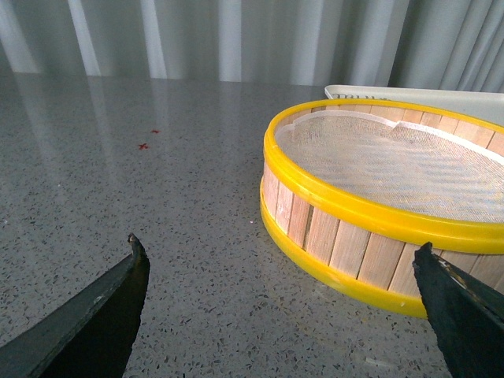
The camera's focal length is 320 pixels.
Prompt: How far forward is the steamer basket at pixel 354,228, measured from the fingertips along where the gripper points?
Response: About 6.4 cm.

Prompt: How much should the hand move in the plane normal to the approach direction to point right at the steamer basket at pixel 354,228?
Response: Right 4.8 cm; down 3.5 cm.

